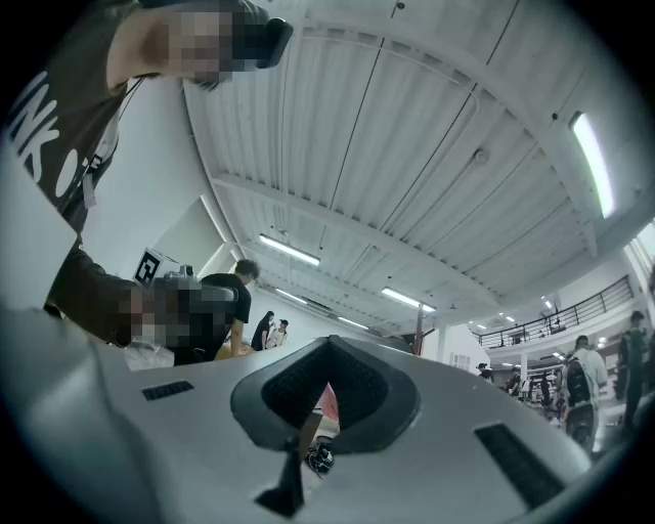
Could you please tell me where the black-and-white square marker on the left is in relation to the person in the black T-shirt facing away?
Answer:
The square marker is to the left of that person.
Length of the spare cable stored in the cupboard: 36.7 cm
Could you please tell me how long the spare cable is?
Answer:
36.7 cm
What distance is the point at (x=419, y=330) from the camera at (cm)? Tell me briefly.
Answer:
Somewhere near 77 cm.
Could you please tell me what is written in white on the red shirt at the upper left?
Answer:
The shirt is dark, not red.
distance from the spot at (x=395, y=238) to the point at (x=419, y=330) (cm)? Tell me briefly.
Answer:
Roughly 147 cm.
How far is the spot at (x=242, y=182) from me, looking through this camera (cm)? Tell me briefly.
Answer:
199 cm or so.
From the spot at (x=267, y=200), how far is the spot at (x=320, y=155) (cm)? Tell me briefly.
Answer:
Around 100 cm, point to point.
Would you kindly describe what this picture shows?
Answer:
A fisheye view from a gripper shows a large indoor hall with a white beamed ceiling, bright strip lights, several people and a railed upper level on the right.
